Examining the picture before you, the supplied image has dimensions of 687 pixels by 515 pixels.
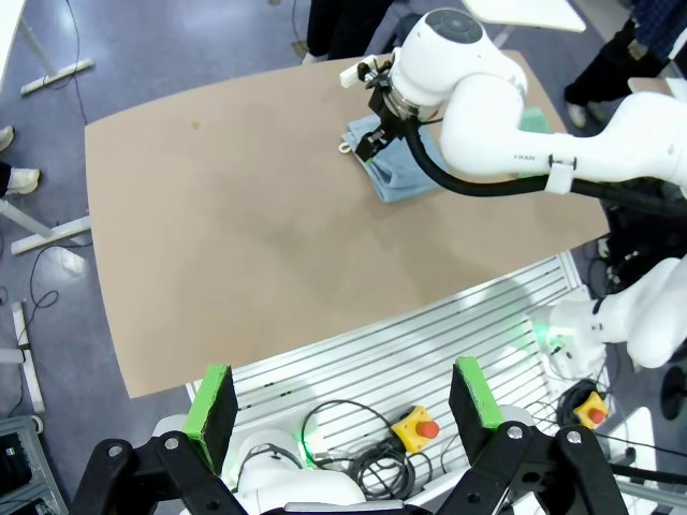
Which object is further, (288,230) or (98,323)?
(98,323)

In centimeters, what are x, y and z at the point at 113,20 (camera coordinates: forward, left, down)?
(176.6, 141.4, -150.7)

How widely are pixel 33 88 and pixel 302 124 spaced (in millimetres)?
1993

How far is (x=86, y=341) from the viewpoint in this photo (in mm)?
1384

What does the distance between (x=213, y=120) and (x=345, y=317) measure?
0.493 meters

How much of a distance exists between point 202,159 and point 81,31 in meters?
2.082

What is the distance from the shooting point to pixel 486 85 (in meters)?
0.408

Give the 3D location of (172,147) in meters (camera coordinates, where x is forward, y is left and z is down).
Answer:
(0.732, 0.352, -0.243)

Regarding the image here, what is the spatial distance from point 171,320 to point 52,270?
1256mm

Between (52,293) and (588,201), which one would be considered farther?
(52,293)

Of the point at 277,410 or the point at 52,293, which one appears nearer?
the point at 277,410

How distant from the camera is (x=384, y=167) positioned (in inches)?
29.96

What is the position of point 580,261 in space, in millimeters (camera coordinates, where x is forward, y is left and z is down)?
(1917, -1347, -17)

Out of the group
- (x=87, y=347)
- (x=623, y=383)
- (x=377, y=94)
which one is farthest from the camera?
(x=623, y=383)

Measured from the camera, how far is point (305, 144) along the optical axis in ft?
2.566

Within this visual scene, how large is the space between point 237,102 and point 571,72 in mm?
2665

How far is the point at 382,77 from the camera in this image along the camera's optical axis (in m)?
0.556

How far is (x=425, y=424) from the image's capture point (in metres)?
0.748

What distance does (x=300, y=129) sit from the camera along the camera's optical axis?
0.788 m

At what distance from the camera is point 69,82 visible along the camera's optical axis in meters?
1.634

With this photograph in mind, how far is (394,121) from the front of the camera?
56.9 centimetres

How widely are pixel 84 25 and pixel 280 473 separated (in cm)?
269.2

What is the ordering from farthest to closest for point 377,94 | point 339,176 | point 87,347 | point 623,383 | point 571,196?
point 623,383 > point 87,347 > point 571,196 > point 339,176 > point 377,94
